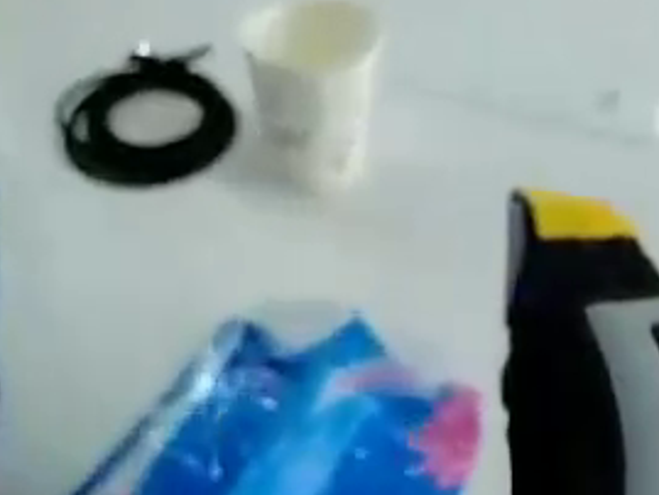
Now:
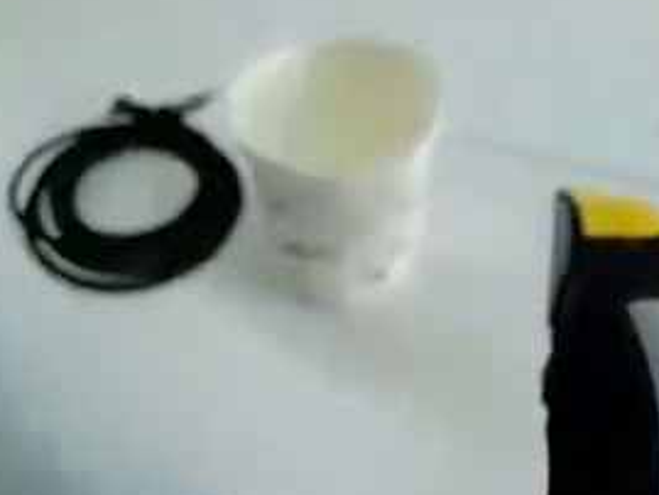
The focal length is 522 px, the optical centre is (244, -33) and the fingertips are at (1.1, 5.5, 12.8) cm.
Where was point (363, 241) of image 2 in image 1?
[327, 128]
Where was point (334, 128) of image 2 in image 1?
[309, 46]
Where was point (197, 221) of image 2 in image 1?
[202, 139]
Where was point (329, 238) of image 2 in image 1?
[302, 123]
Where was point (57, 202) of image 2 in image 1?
[92, 121]
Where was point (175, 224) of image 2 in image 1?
[184, 140]
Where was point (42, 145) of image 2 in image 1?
[73, 86]
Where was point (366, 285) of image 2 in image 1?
[332, 172]
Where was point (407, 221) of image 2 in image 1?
[361, 120]
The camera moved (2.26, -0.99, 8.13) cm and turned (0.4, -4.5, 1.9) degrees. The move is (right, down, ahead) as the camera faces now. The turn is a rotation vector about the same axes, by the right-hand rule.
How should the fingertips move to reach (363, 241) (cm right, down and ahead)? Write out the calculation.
Match in image 1: (327, 128)
Lens distortion: too large to triangulate
Depth by eye ≈ 13.5 cm
Right of the camera ≈ 3.5 cm
Down from the camera ≈ 8.0 cm
Offset = (right, down, depth) − fingertips = (3.5, 8.0, 13.5) − (1.1, 5.5, 12.8) = (2.4, 2.5, 0.7) cm
Between the fingers? no
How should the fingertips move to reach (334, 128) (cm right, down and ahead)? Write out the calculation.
Match in image 1: (309, 46)
Lens distortion: too large to triangulate
Depth by eye ≈ 18.0 cm
Right of the camera ≈ 3.3 cm
Down from the camera ≈ 5.8 cm
Offset = (right, down, depth) − fingertips = (3.3, 5.8, 18.0) − (1.1, 5.5, 12.8) = (2.2, 0.3, 5.2) cm
Between the fingers? no
